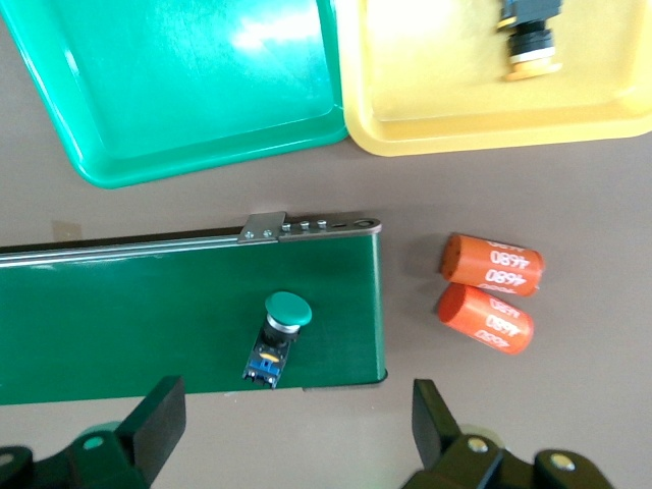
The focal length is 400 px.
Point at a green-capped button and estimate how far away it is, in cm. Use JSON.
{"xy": [288, 310], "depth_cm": 33.0}
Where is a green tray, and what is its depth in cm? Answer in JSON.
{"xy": [159, 89], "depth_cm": 33.4}
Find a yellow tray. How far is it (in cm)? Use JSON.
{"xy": [426, 63], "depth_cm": 32.1}
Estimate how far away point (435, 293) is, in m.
0.411
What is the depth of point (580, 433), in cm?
48.4
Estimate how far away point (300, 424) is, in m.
0.490
